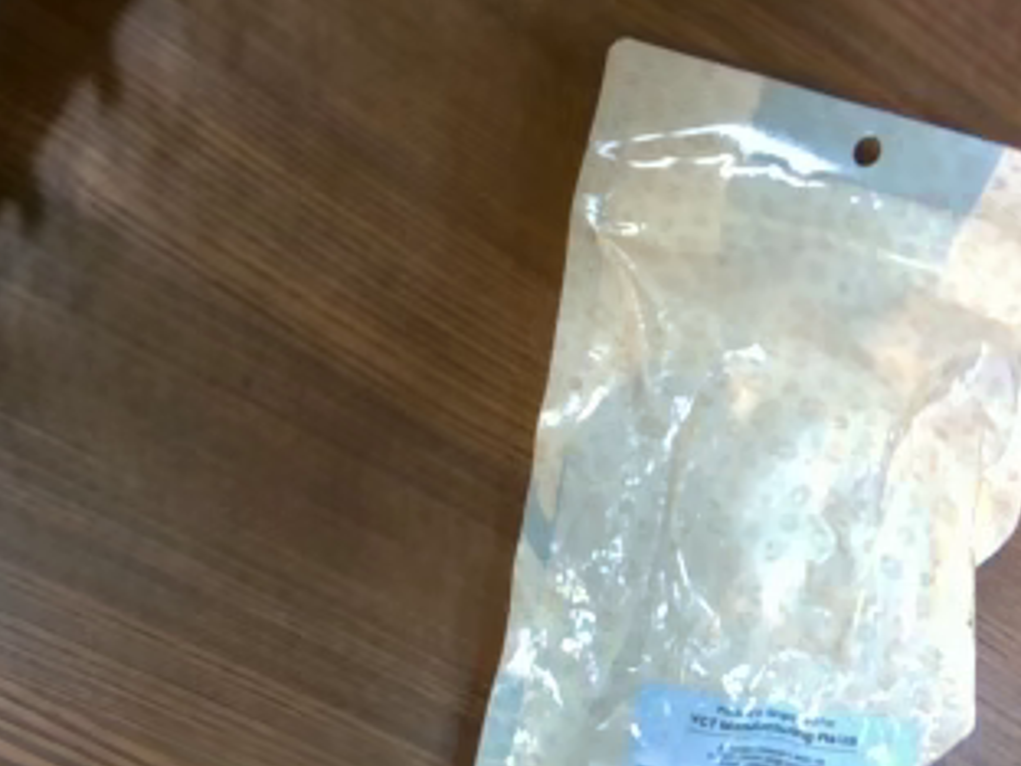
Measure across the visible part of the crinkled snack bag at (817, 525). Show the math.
Physical size ≈ 12.4 cm
Edges: (536, 455), (975, 565)
Size in pixels = √((975 - 536)² + (565 - 455)²) = 453 px
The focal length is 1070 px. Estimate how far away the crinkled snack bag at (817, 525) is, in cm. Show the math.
Distance from the camera = focal length × physical size / size in pixels = 1070 × 12.4 / 453 = 29.3 cm
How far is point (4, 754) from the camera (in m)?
0.29
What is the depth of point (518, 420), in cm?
29.9
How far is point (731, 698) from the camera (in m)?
0.29
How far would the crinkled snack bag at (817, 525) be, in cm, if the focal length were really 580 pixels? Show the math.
Distance from the camera = focal length × physical size / size in pixels = 580 × 12.4 / 453 = 15.9 cm
